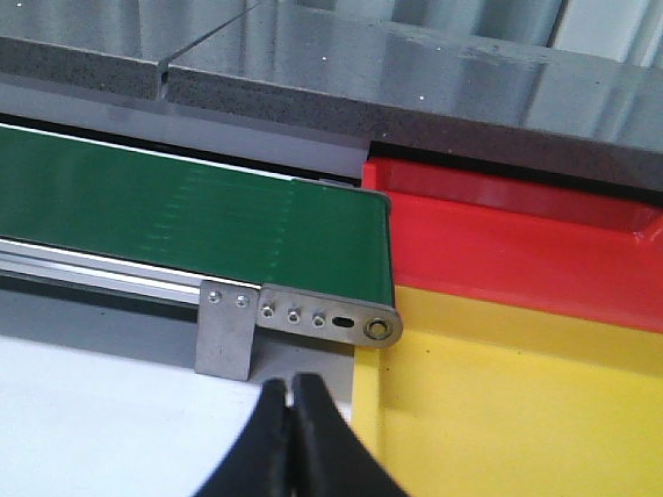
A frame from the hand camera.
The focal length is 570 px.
Query: What forward distance along the tool axis separates the fingertips from the yellow tray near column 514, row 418? Measure in cm. Format: JSON
Result: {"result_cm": 20.0}
Query: Work out how far left or right the yellow tray is from the claw. Measure in cm. Format: JSON Use signs: + is right.
Result: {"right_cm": 13.5}
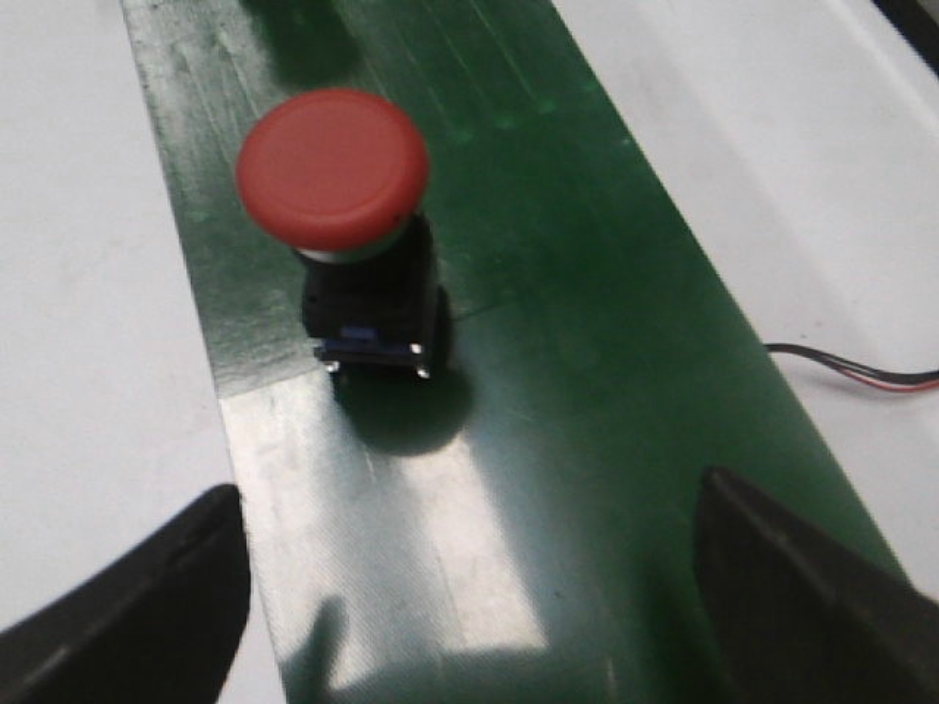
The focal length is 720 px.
Query: What forward distance along the tool axis separates the fingertips from the red button? Measure in cm. Format: JSON
Result: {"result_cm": 3.7}
Query: Work out how far left or right the red button is from the claw. Measure in cm. Format: JSON Use signs: + is right.
Result: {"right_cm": -2.8}
